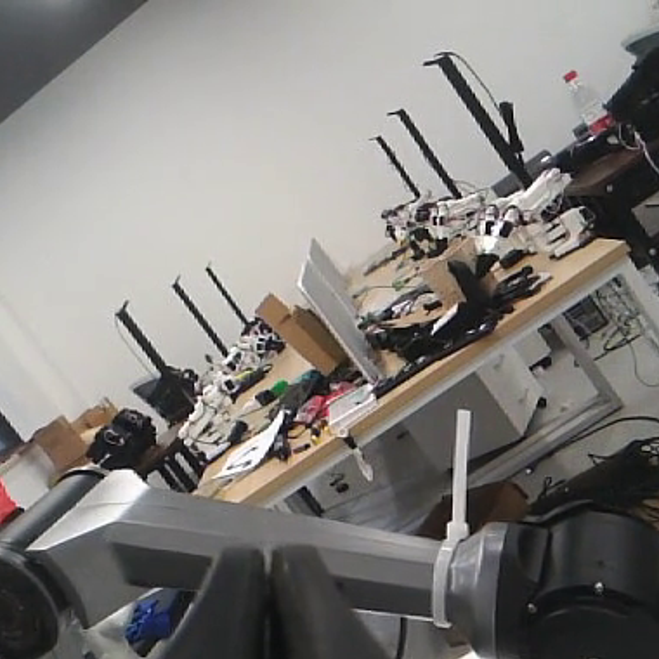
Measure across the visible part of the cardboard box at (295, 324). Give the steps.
Physical size ≈ 28.1 cm
Endpoints: (267, 296), (337, 366)
Apparent size = √((337 - 267)² + (366 - 296)²) = 99 px
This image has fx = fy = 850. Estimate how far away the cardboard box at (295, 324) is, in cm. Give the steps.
Depth = focal length · physical size / apparent size = 850 · 28.1 / 99 = 241.3 cm
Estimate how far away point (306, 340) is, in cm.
235.6
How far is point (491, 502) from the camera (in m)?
2.32
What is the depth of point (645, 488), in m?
2.01
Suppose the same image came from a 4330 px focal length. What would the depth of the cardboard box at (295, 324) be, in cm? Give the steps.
Depth = focal length · physical size / apparent size = 4330 · 28.1 / 99 = 1229.0 cm
